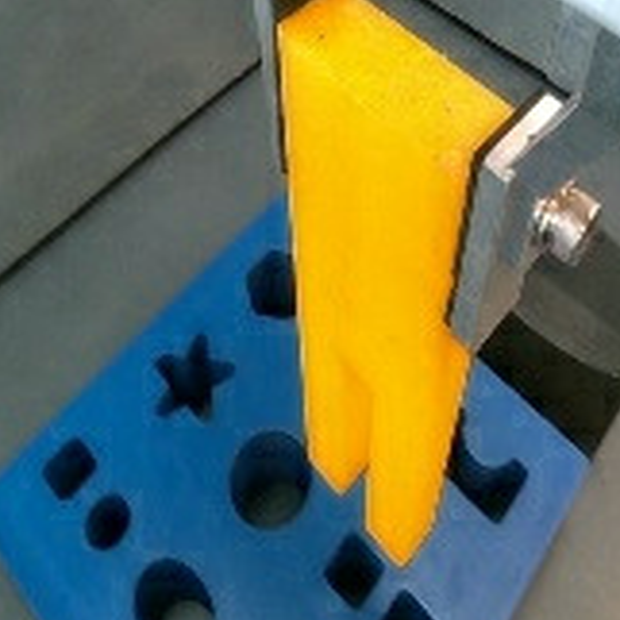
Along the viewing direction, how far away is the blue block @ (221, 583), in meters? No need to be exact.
0.29 m
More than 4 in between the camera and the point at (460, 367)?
yes
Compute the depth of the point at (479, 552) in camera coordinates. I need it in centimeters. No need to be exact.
29 cm
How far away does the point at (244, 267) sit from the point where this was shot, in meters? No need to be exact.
0.38 m
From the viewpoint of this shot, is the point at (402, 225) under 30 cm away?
yes
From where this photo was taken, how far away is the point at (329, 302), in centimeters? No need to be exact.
17 cm
